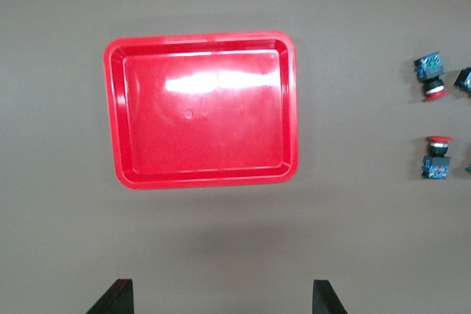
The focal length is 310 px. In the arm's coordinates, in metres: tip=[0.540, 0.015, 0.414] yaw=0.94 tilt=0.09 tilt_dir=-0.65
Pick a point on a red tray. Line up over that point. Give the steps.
Red tray: pixel (203, 105)
Where the gripper would land: (237, 165)
Offset right in the picture ≈ -0.060 m
Offset up in the picture ≈ 0.113 m
Picture right, in the arm's axes = (cos(yaw), sin(yaw)) = (cos(0.94), sin(0.94)) = (0.590, 0.808)
Picture up, in the arm's axes = (-sin(yaw), cos(yaw)) = (-0.808, 0.590)
Move = offset right × picture right + offset up × picture up = -0.060 × (0.590, 0.808) + 0.113 × (-0.808, 0.590) = (-0.127, 0.018) m
New position = tip + move = (0.540, 0.015) + (-0.127, 0.018) = (0.413, 0.033) m
Length of the move = √((-0.127)² + 0.018²) = 0.128 m
Lined up to begin with (within 0.02 m)? 0.128 ≥ 0.02, so no
